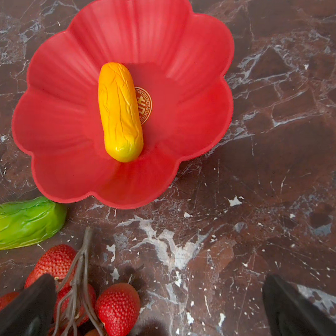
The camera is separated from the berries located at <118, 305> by 18.2 centimetres.
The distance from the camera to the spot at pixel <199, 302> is 20.2 centimetres.
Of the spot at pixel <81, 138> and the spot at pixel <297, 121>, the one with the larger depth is the spot at pixel <81, 138>.
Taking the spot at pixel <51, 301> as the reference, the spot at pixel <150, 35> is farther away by 18.1 centimetres.
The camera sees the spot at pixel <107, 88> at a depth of 23.2 centimetres.
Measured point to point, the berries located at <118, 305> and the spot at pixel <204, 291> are 8.0 centimetres apart.
